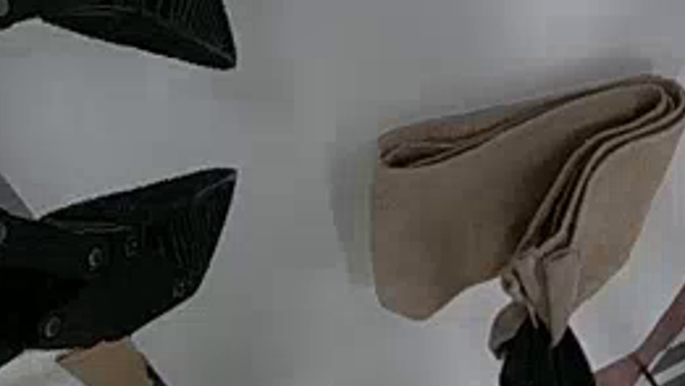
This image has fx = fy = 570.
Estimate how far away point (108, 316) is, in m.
0.13
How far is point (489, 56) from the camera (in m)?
0.31
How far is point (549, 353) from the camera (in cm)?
35.9
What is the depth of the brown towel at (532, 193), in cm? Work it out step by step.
Physical size ~ 14.3 cm
Edges: (514, 106), (561, 332)
Apparent size = sqrt((561 - 514)**2 + (332 - 106)**2) = 231 px
Distance = focal length * physical size / apparent size = 570 * 14.3 / 231 = 35.3 cm
